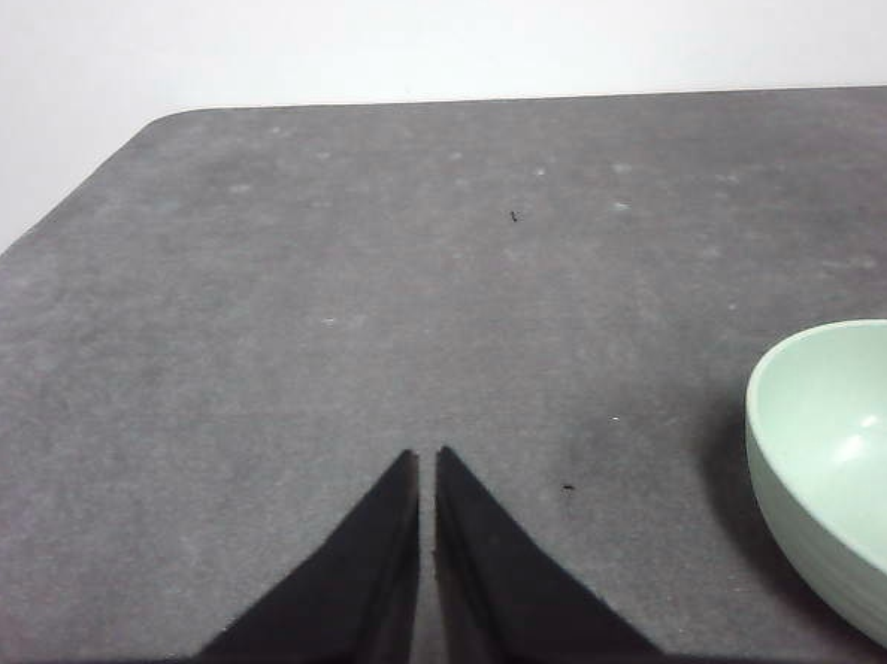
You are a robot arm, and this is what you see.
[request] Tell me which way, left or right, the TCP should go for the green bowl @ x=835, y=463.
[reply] right
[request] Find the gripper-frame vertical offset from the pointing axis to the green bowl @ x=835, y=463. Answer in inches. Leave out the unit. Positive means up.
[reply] -3.2
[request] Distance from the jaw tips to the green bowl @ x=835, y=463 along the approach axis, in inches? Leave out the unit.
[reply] 4.9
